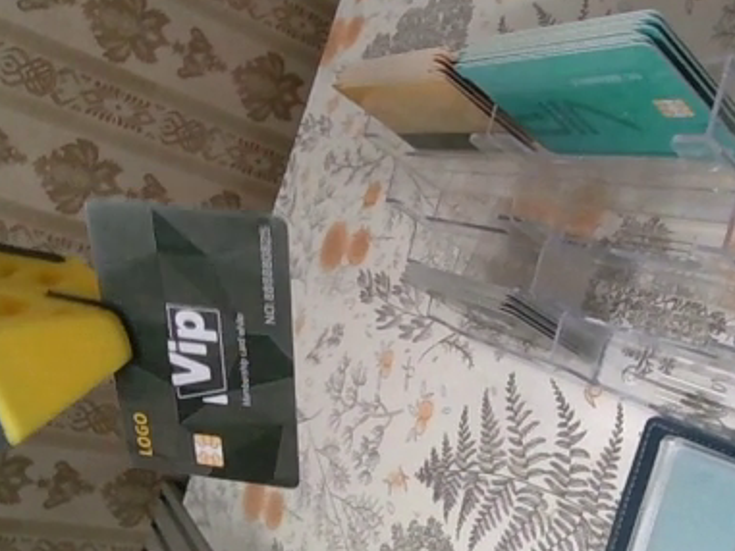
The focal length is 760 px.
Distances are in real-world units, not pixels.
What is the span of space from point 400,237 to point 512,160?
0.680 ft

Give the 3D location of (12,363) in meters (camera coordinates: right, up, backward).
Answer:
(-0.089, -0.022, -0.197)

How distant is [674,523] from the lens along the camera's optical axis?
262 millimetres

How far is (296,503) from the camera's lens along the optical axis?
527 mm

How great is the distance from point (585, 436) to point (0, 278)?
0.233 m

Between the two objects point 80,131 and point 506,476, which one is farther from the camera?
point 80,131

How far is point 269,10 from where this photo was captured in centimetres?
75.1

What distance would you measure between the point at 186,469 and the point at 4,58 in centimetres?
55.4

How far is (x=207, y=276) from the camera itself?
0.199 meters

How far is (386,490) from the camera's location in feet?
1.434

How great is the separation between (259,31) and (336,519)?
0.482m

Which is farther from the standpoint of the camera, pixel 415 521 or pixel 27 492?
pixel 27 492

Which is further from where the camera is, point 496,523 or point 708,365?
point 496,523

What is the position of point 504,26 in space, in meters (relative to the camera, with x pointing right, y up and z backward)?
(0.085, 0.153, -0.466)

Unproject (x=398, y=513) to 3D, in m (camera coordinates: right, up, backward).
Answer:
(0.018, -0.136, -0.422)

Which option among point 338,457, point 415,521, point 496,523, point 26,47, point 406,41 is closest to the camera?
point 496,523

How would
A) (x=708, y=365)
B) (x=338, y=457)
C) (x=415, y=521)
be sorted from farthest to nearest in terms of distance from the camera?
(x=338, y=457) > (x=415, y=521) > (x=708, y=365)

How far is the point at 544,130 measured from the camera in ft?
0.842

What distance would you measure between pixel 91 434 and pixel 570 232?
540mm

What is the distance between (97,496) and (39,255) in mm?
571

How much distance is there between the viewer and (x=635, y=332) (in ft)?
1.029

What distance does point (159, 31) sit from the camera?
2.326 feet

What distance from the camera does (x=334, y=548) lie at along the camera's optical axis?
47.0 centimetres
